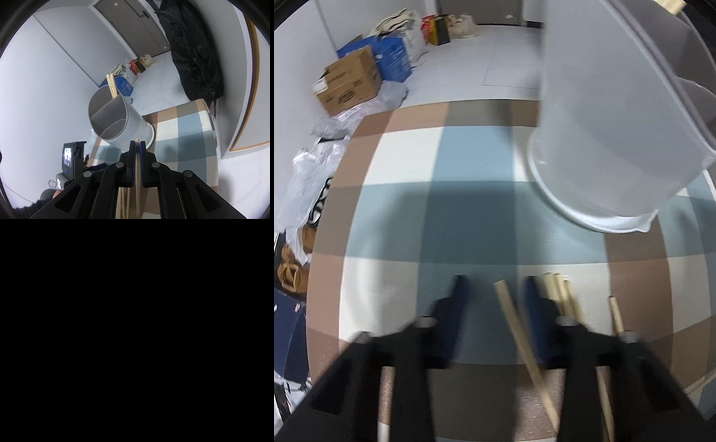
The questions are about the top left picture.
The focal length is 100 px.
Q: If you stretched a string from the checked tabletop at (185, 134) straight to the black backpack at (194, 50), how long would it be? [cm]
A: 22.4 cm
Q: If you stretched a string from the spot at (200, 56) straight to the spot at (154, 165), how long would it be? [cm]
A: 29.4 cm
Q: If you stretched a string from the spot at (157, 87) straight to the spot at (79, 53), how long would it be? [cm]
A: 120.4 cm
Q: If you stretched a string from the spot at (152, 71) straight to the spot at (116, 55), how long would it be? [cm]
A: 80.8 cm
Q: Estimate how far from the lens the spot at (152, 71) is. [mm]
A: 1597 mm
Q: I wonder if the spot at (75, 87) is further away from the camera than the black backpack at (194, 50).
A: yes
